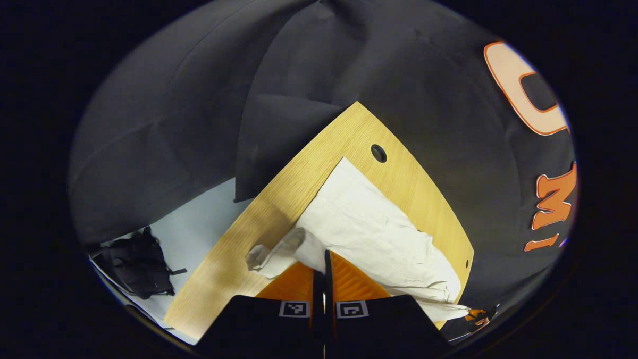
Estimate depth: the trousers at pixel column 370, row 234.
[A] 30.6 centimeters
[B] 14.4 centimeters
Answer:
A
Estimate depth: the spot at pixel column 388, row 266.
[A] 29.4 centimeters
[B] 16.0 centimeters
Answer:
A
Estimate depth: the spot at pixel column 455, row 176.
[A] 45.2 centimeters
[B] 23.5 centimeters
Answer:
A
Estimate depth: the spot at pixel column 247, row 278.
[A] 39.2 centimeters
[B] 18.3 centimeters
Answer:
B
